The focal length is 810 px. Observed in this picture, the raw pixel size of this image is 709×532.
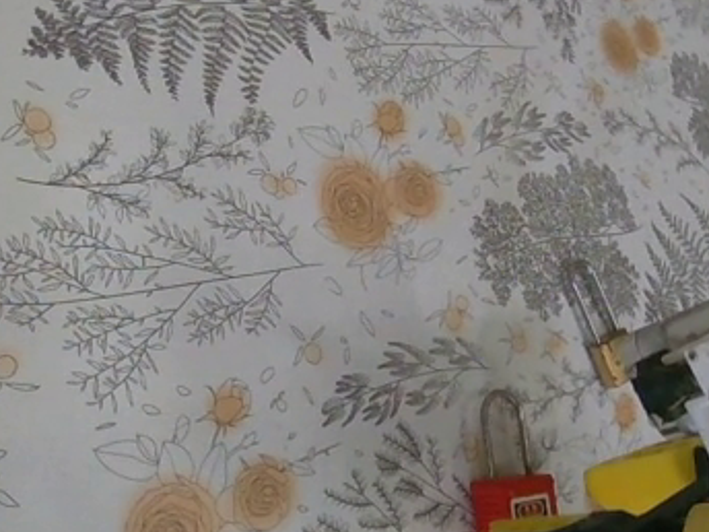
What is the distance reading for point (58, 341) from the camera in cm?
28.4

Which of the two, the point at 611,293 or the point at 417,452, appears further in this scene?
the point at 611,293

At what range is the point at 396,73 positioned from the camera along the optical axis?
1.397ft

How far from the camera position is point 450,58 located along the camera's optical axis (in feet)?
1.50

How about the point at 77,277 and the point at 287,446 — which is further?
the point at 287,446

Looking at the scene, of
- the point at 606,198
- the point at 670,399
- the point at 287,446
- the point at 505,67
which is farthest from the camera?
the point at 606,198

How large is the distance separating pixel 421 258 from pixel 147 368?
0.520 feet

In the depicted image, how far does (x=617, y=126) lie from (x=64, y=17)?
370 millimetres

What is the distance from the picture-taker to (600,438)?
463 mm

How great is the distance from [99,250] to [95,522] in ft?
0.33

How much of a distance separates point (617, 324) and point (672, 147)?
160mm

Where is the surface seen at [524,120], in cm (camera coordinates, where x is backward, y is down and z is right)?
(-48.5, -8.6, 9.9)

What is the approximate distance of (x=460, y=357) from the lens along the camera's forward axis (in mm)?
409

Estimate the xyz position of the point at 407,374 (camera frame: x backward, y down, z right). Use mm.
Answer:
(-385, 51, 24)

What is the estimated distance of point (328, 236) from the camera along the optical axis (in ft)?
1.22

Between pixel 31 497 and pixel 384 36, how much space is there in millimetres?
286

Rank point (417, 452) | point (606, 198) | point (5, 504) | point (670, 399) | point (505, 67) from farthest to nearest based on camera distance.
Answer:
1. point (606, 198)
2. point (505, 67)
3. point (417, 452)
4. point (670, 399)
5. point (5, 504)

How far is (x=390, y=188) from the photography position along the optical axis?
15.94 inches

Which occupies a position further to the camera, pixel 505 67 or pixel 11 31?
pixel 505 67

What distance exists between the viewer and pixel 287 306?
0.35 meters

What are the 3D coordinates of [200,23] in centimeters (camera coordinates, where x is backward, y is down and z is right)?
(-35.5, -10.9, -6.9)

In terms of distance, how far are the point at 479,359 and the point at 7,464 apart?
238 mm

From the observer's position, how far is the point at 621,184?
1.744 ft
